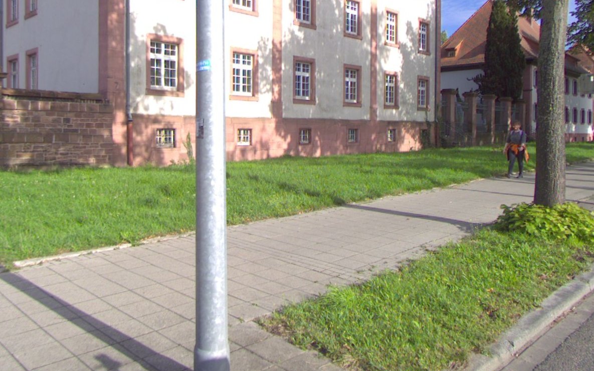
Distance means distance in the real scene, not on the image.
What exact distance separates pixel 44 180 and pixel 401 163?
10414 millimetres

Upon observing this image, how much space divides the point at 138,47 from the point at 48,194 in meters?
8.76

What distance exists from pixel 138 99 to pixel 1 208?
30.0 ft

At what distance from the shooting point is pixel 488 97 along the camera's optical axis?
3887cm

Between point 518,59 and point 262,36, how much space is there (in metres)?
29.8

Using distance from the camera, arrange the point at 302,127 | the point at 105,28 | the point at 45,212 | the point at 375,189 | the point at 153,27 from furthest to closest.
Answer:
1. the point at 302,127
2. the point at 153,27
3. the point at 105,28
4. the point at 375,189
5. the point at 45,212

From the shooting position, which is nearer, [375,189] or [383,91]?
[375,189]

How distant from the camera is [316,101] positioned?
2272 cm

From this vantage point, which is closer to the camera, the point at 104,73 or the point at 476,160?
the point at 104,73

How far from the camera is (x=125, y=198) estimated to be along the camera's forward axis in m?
8.19

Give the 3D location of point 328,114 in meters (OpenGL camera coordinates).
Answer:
(1.44, 3.20, -23.46)

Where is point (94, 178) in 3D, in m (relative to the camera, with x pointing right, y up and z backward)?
(-4.16, 0.11, -9.87)

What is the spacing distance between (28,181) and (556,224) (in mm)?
8736

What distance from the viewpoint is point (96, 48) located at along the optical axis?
1504cm

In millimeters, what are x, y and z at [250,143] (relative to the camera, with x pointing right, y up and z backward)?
(-1869, 1600, -19670)

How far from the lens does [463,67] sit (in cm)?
4890

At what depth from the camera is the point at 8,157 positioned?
12517mm

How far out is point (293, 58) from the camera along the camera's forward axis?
21.3 m

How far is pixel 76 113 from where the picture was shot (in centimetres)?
1384

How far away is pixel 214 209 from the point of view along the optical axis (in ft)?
25.3

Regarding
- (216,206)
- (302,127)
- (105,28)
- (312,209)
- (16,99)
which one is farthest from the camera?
(302,127)

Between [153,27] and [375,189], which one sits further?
[153,27]

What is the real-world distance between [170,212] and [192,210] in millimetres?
371
